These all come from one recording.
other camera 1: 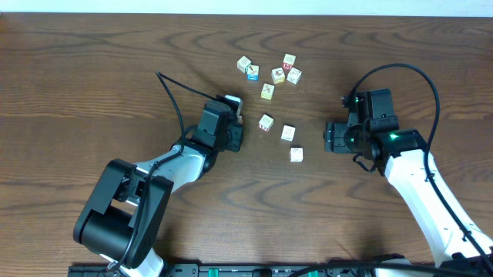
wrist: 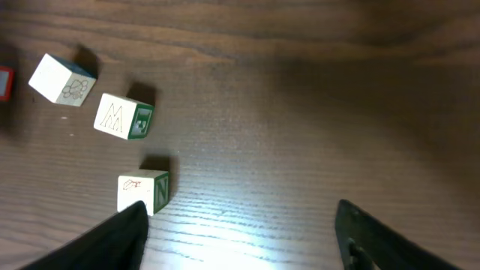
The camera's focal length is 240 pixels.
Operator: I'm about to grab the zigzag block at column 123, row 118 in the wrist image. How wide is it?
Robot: Around 4.1 cm across.
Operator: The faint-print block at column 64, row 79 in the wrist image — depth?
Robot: Maybe 19.5 cm.
